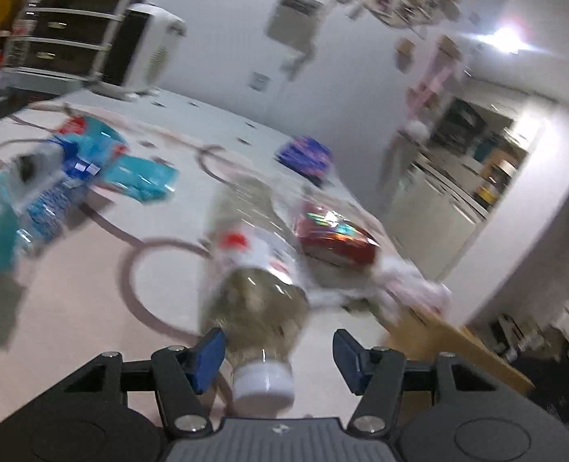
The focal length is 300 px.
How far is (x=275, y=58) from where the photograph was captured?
0.877 metres

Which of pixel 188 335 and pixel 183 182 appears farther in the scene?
pixel 183 182

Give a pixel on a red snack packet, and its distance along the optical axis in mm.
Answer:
[333, 236], 292 mm

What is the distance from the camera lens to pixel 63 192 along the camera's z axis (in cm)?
18.9

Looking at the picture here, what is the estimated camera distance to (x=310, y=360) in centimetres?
21.8

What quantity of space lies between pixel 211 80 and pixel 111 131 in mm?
771

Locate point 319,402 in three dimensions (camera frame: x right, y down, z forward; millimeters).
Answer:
(25, 119, 186)

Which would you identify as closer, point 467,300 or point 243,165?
point 243,165

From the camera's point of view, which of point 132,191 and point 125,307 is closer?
point 125,307

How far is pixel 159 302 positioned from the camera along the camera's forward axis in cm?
19.5

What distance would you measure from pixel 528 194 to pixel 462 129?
1.547m

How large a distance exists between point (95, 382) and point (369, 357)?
94 millimetres

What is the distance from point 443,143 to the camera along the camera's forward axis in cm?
303.6

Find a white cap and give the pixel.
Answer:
[264,383]

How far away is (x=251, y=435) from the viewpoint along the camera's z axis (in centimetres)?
5.4

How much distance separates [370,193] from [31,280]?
1.182m

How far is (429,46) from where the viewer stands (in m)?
0.876

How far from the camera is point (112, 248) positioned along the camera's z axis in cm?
21.4

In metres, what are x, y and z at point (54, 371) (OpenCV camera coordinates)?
(-0.124, 0.071, 0.114)

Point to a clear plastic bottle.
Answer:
[256, 293]
